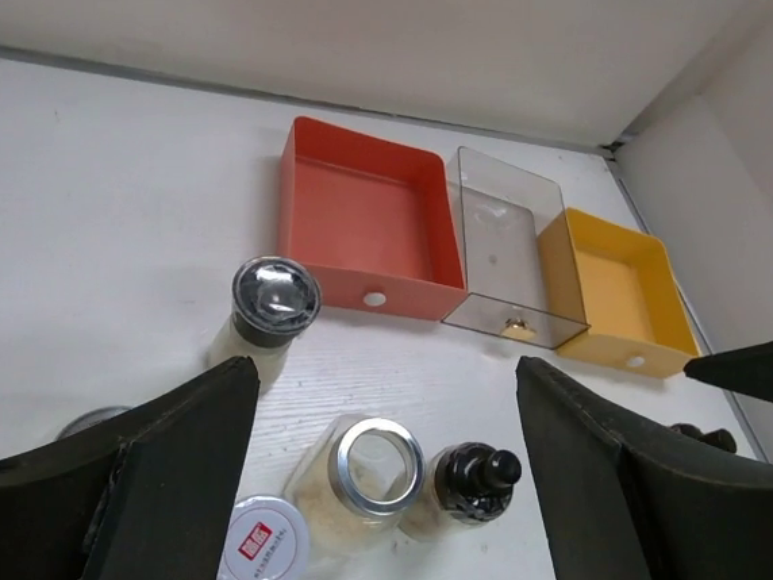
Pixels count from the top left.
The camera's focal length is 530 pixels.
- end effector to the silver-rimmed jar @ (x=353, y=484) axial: 48 millimeters
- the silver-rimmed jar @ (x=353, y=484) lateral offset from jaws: 29 millimeters to the left
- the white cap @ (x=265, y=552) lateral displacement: 78 millimeters to the left
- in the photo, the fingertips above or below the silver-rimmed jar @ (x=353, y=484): above
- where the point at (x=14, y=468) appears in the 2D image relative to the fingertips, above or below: below
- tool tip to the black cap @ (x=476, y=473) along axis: 64 millimeters
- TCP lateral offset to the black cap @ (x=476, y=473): 56 millimeters to the right
